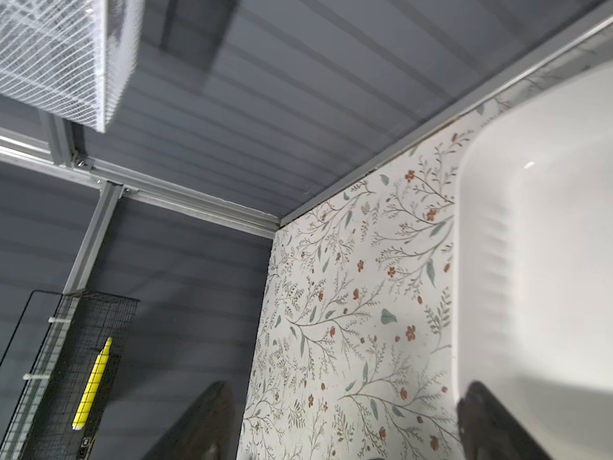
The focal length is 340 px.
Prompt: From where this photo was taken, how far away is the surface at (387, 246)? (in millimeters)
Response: Its depth is about 458 millimeters.

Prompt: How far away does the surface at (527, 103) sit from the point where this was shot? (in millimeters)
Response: About 236 millimeters.

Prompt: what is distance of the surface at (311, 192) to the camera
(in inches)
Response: Estimated at 30.1 inches.

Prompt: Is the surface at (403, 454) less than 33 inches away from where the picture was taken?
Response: Yes

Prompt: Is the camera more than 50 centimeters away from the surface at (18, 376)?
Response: Yes

